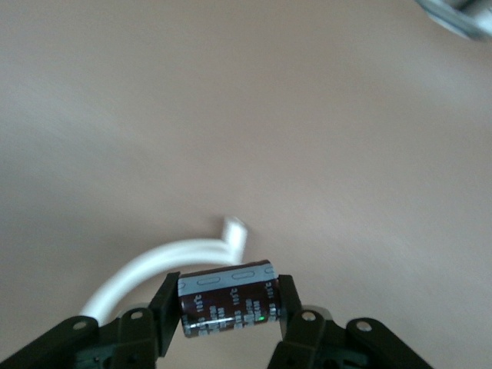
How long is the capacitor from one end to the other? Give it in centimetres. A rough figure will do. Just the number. 5
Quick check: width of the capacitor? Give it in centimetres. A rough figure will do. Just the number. 3
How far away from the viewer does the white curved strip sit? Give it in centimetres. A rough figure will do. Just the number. 18
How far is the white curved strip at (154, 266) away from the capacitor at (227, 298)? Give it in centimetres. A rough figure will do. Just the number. 7
